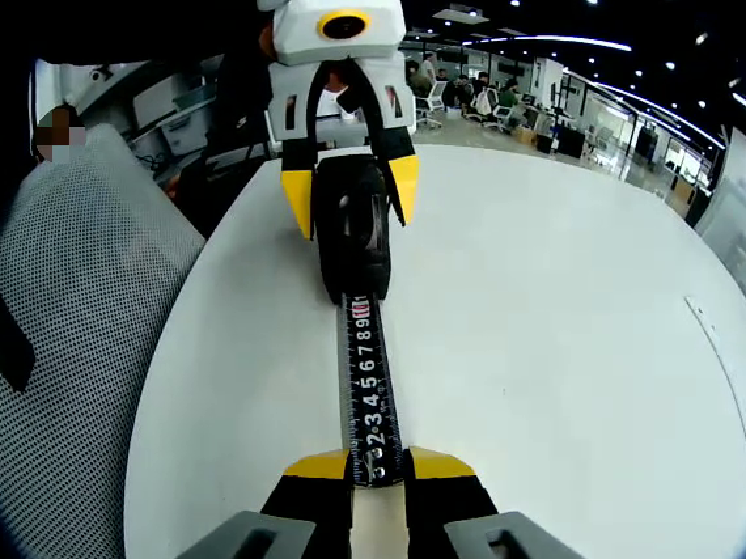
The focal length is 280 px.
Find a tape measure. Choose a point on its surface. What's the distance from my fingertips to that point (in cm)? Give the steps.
Where the fingertips would meet: at (380, 447), depth ≈ 12.5 cm
Tape measure: at (371, 407), depth ≈ 12.6 cm
Ahead = object depth − fingertip depth = 12.6 − 12.5 = 0.1 cm
Right of the fingertips ≈ -0.4 cm
Down from the fingertips ≈ -2.1 cm
Distance = √(ahead² + right² + down²) = √(0.1² + (-0.4)² + (-2.1)²) = 2.1 cm
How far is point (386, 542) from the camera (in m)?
0.10
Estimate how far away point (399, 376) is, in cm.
15.2
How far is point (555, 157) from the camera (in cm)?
272.3
